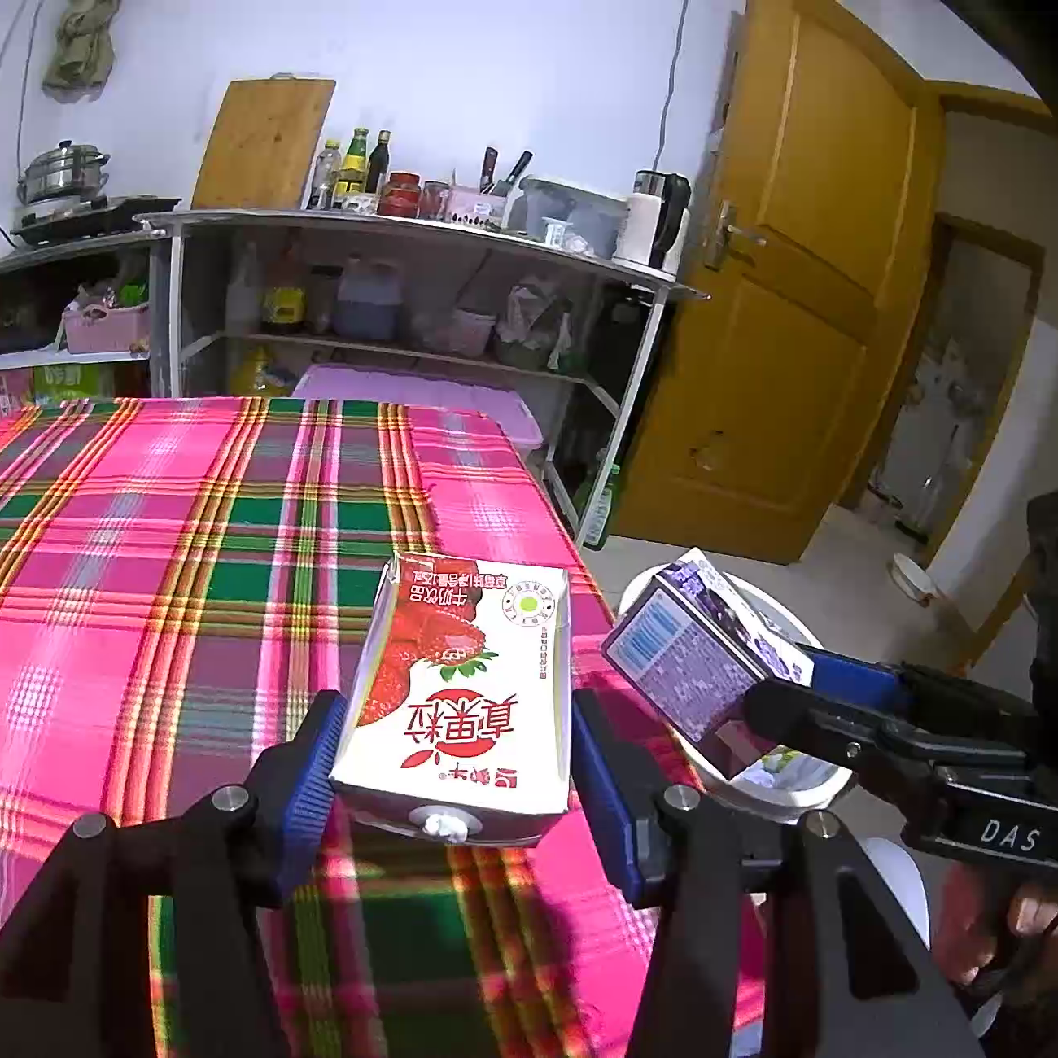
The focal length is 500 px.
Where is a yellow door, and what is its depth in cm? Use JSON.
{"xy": [789, 324], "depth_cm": 99.4}
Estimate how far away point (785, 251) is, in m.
0.863
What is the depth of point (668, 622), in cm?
14.9
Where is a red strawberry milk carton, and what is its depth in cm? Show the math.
Position in the image: (465, 690)
Opposite edges: (351, 691), (571, 710)
Size in pixels = sqrt((571 - 351)^2 + (710 - 691)^2) = 221 px
Actual size: about 5.0 cm
Distance = focal length * actual size / size in pixels = 500 * 5.0 / 221 = 11.3 cm
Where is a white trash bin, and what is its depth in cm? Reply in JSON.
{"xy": [792, 800], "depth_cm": 24.4}
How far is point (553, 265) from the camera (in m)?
1.020
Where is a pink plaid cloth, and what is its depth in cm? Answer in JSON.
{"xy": [99, 587], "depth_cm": 24.0}
